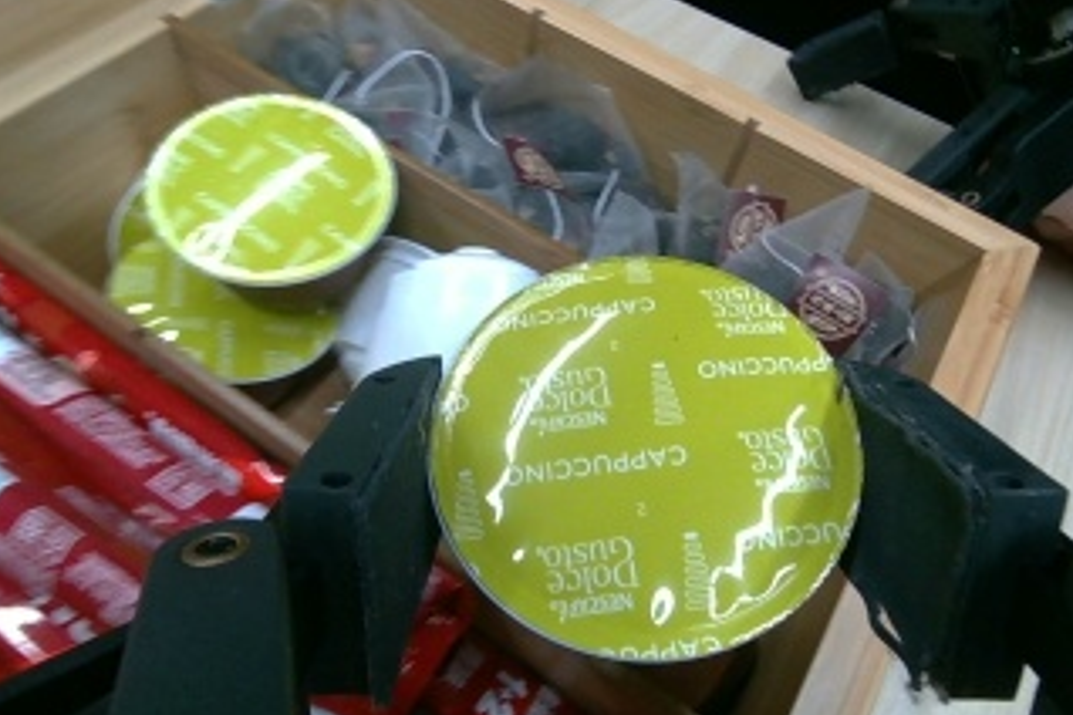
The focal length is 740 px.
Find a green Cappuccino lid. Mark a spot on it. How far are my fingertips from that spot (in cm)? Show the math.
Where the fingertips would meet: pixel (636, 426), depth ~ 11.4 cm
Green Cappuccino lid: pixel (646, 443), depth ~ 8.5 cm
Forward = object depth - fingertip depth = 8.5 - 11.4 = -2.9 cm
Right of the fingertips ~ -0.1 cm
Down from the fingertips ~ 0.0 cm
Distance = sqrt(forward**2 + right**2 + down**2) = sqrt((-2.9)**2 + (-0.1)**2 + 0.0**2) = 2.9 cm
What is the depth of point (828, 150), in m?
0.195
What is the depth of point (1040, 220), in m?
0.275
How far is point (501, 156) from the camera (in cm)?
19.4
